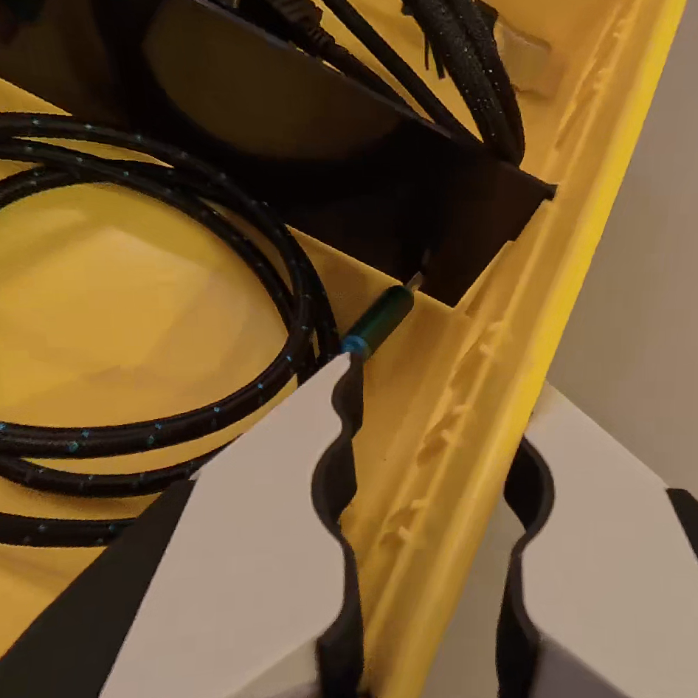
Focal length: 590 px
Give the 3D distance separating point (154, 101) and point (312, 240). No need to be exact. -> Estimated: 6 centimeters.
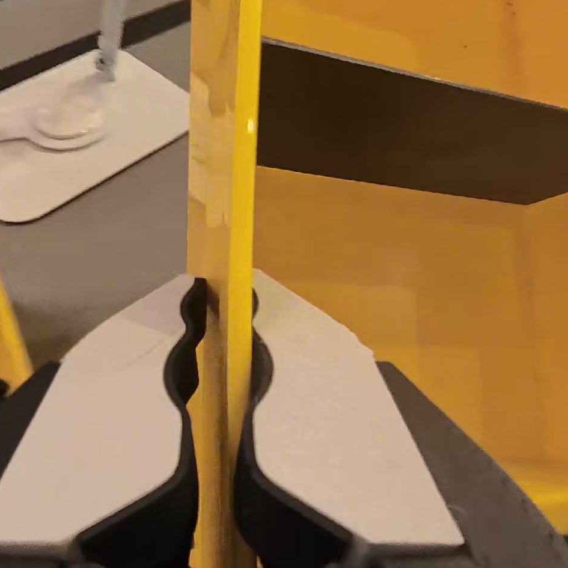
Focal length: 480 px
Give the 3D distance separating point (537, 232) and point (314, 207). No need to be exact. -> Estimated: 12 centimeters.
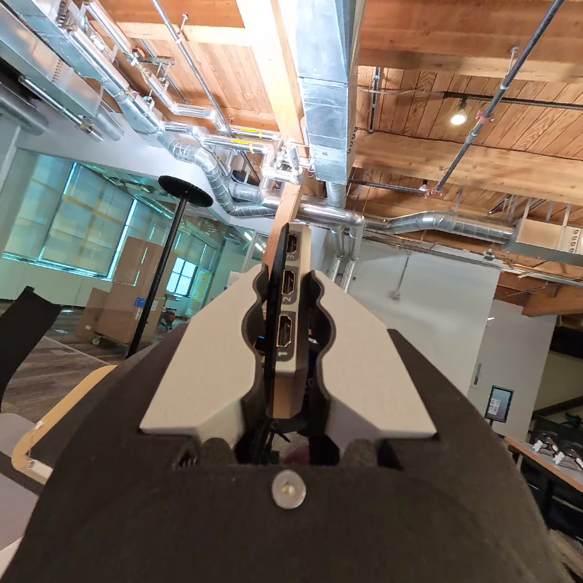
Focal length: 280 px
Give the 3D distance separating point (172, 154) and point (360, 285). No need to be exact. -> Estimated: 334 centimeters.
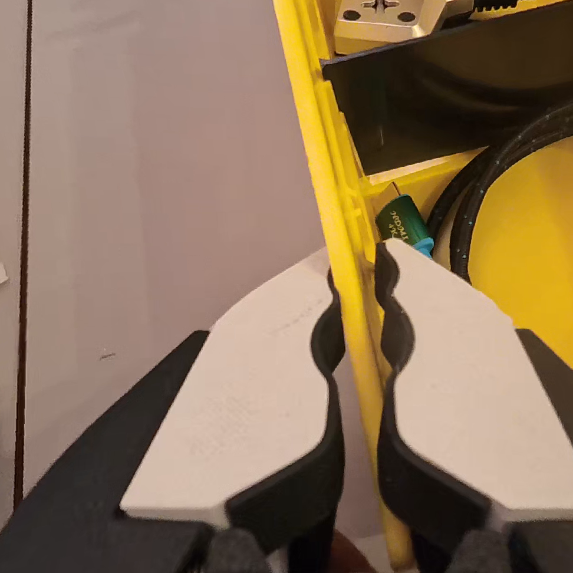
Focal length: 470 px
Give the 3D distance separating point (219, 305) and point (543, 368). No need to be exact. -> Estimated: 17 centimeters.
